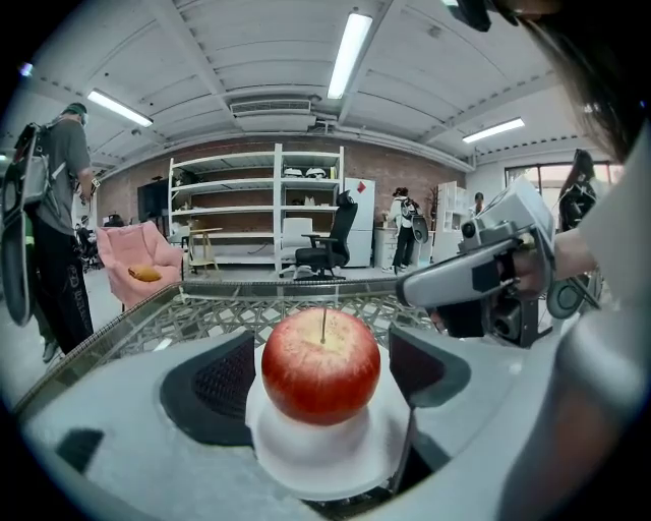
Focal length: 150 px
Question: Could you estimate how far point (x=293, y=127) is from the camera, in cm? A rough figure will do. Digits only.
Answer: 236

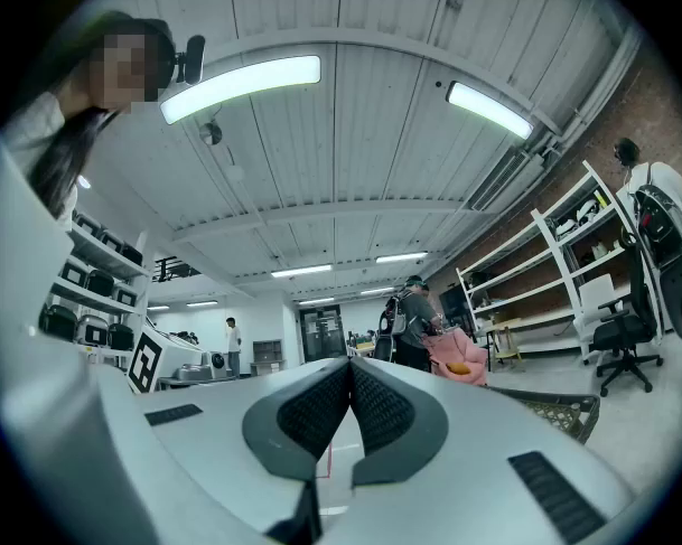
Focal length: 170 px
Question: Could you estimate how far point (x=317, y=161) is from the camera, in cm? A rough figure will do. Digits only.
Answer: 178

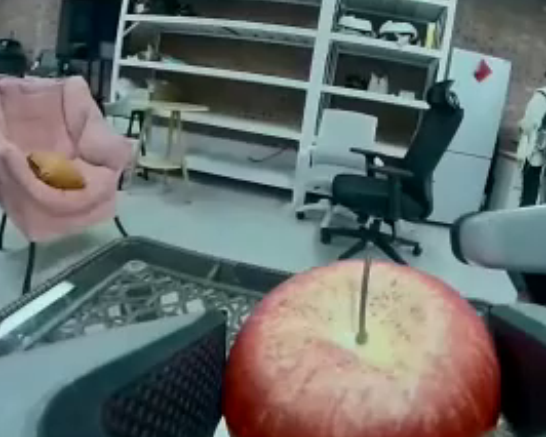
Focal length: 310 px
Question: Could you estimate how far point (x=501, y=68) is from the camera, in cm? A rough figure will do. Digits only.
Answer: 186

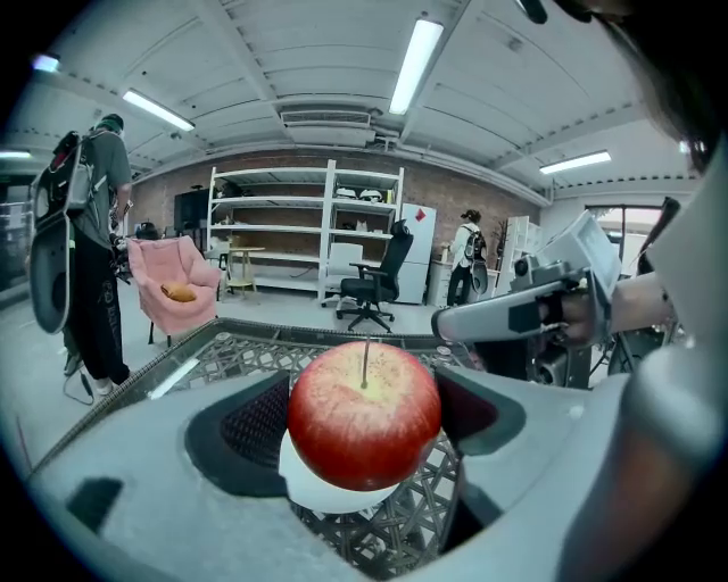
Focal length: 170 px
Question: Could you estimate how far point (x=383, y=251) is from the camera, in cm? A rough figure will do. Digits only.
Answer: 300

